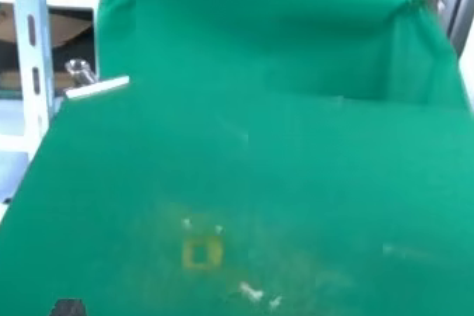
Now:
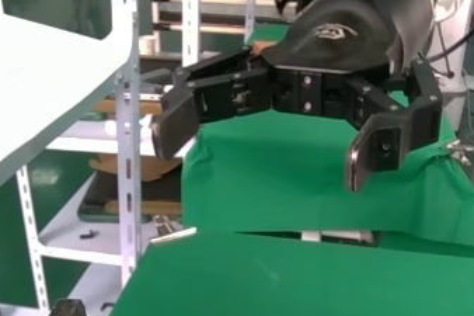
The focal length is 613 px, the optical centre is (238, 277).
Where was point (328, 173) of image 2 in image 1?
[280, 22]
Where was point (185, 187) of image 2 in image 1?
[100, 41]
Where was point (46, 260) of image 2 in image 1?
out of view
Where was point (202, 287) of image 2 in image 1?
[147, 152]
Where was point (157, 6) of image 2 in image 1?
out of view
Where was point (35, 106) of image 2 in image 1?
out of view
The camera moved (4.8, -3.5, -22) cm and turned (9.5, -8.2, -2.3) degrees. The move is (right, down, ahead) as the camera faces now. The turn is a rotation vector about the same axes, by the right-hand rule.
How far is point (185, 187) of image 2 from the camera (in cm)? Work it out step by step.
Match in image 1: (100, 41)
Lens distortion: small
With the camera's turn undone = (100, 41) rotated by (-9.5, 8.2, 2.3) degrees = (201, 152)
Disparity in y = 152 − 187 = -35 px
Pixels from centre = 152 − 277 = -125 px
Depth = (focal length × move down − pixels from centre × move ahead) ÷ disparity = (613 × (-3.5) − (-125) × (-22)) ÷ (-35) = (-2145.5 − 2750) ÷ (-35) = -4895.5 ÷ (-35) = 139.9 cm
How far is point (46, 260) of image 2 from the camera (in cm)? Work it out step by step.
Match in image 1: out of view, so can't triangulate
Estimated depth ≈ 213.9 cm
